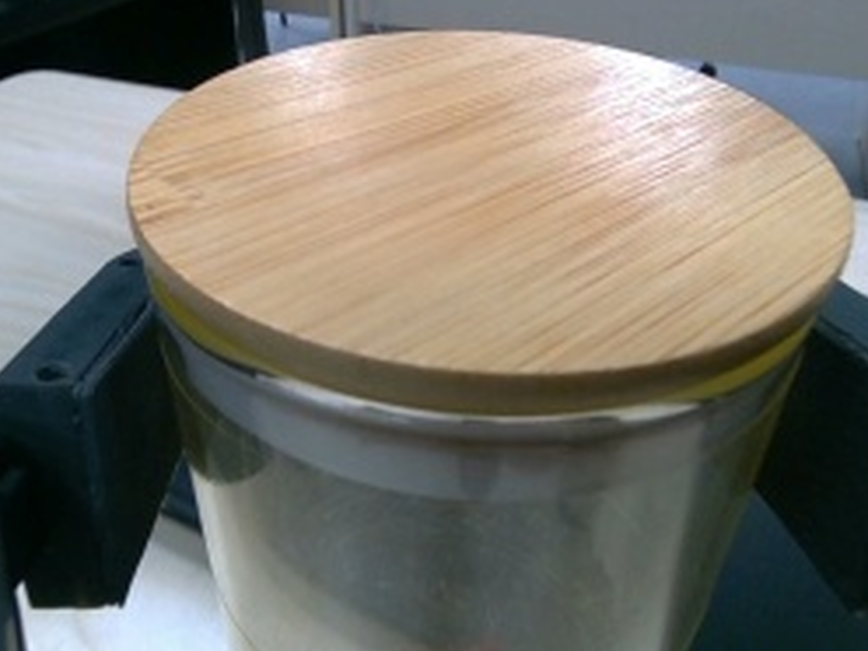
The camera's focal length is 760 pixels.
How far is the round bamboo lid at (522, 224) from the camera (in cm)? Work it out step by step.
Real span ≈ 6.0 cm
Edge pixels: (134, 224), (848, 224)
Apparent span = 848 - 134 = 714 px
Distance = focal length × real span / apparent span = 760 × 6.0 / 714 = 6.4 cm
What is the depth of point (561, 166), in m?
0.071
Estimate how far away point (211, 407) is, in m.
0.062
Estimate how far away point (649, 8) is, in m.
1.489
